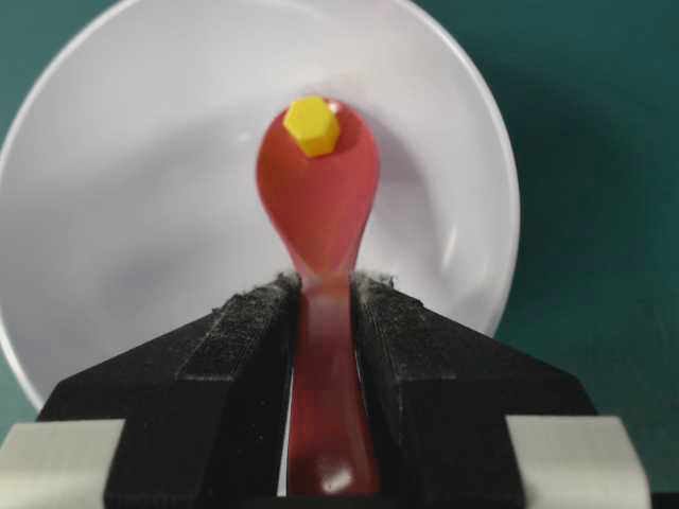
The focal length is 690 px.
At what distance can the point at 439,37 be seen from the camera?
183 millimetres

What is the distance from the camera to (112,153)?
22.8 centimetres

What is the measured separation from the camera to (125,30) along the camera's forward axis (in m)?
0.21

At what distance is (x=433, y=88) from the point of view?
0.20 meters

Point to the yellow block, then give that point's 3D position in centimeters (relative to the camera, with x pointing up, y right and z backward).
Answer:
(313, 126), at (3.9, -0.6, -19.6)

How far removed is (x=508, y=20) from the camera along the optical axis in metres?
0.25

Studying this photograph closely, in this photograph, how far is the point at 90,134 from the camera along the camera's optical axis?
22.2 cm

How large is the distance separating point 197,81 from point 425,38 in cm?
8.3

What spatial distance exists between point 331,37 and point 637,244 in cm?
12.2

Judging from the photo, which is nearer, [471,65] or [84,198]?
[471,65]

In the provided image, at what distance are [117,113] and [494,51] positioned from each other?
135mm

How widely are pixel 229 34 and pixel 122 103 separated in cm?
4.1

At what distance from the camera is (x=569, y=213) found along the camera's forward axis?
0.24m

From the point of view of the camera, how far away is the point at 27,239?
0.21 meters

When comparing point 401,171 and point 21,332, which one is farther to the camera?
point 401,171

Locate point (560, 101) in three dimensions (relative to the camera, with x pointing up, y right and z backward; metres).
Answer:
(0.058, 0.080, -0.243)

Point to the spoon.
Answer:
(319, 203)

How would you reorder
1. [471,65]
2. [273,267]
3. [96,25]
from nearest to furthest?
1. [471,65]
2. [96,25]
3. [273,267]

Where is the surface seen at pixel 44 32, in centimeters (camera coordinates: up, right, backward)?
(9.8, -12.3, -29.0)
